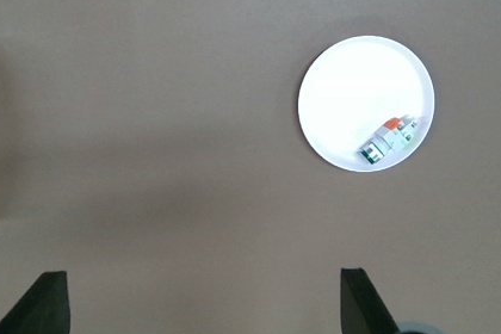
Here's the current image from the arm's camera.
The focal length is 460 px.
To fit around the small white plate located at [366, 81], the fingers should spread 18.4 centimeters.
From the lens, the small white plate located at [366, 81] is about 62.8 centimeters away.
